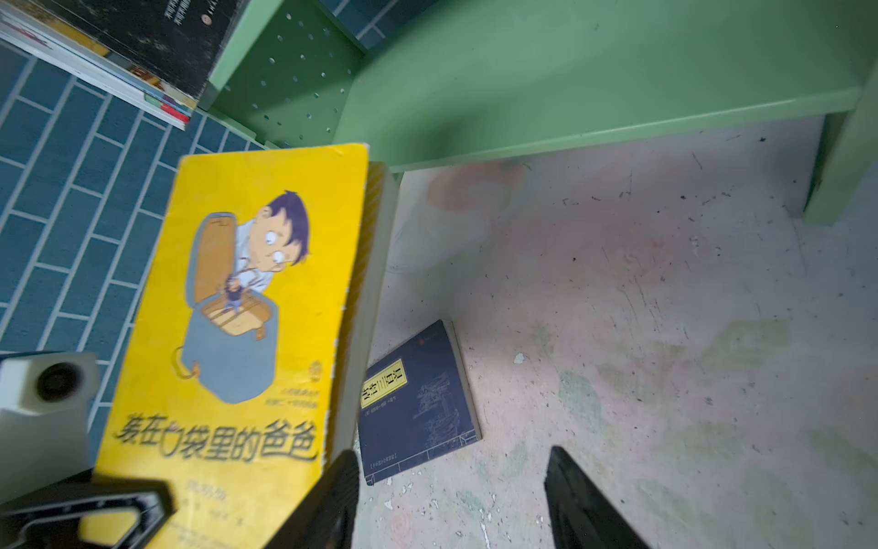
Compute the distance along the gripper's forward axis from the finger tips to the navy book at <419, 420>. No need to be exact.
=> Along the gripper's pointing direction, the navy book at <419, 420> lies ahead of the fingertips by 8 inches.
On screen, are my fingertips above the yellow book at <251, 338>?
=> No.
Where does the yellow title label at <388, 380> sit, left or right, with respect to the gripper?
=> With the gripper as reference, the yellow title label at <388, 380> sits to the left.
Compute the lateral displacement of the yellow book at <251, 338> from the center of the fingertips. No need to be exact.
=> Compared with the fingertips, the yellow book at <251, 338> sits off to the side by 4 inches to the left.
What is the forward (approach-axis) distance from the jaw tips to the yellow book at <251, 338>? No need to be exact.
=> Ignoring sideways offset, the yellow book at <251, 338> is ahead of the fingertips along the approach axis by 3 inches.
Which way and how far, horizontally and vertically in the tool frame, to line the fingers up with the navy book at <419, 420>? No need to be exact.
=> In the gripper frame, pointing the fingers straight at the navy book at <419, 420> calls for a shift of 1 inch to the left and 8 inches down.
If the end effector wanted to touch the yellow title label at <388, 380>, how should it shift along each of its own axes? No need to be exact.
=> The hand-frame displacement from the fingertips to the yellow title label at <388, 380> is 3 inches to the left, 8 inches down and 10 inches forward.
